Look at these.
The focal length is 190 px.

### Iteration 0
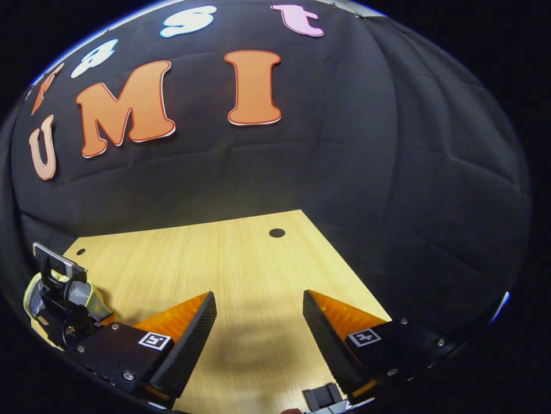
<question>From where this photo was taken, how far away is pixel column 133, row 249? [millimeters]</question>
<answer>approximately 502 millimeters</answer>

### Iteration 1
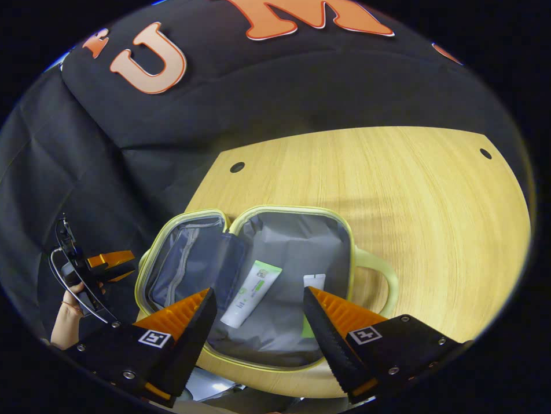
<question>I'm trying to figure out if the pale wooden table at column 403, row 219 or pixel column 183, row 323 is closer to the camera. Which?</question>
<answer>pixel column 183, row 323</answer>
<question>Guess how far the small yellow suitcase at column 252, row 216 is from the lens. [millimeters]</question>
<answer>approximately 362 millimeters</answer>
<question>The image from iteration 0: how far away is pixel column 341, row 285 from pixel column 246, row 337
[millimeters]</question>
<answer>approximately 251 millimeters</answer>
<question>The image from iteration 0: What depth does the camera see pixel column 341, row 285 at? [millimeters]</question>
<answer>approximately 387 millimeters</answer>
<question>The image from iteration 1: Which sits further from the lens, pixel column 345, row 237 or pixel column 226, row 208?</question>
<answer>pixel column 226, row 208</answer>
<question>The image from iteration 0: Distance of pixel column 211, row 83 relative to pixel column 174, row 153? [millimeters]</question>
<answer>approximately 265 millimeters</answer>
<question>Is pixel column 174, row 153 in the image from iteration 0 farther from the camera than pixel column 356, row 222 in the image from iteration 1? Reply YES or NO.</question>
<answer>YES</answer>
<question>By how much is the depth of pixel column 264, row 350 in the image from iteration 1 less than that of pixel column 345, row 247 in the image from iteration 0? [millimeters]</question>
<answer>613 millimeters</answer>
